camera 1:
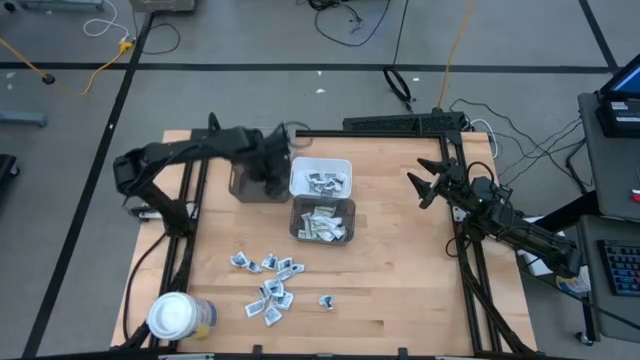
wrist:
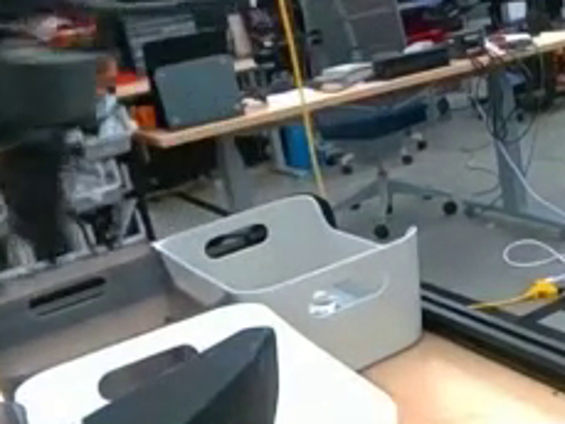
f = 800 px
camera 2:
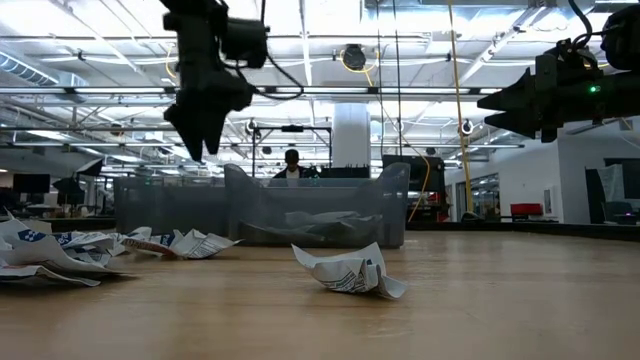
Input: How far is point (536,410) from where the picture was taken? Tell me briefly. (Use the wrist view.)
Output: 1.5 feet or so.
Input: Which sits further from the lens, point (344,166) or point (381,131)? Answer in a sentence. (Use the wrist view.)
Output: I think point (344,166).
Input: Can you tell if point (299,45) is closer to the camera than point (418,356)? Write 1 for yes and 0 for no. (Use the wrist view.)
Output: 0
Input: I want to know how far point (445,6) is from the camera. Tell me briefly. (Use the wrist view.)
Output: About 10.9 feet.
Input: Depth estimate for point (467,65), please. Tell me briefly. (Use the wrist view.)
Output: About 8.8 feet.
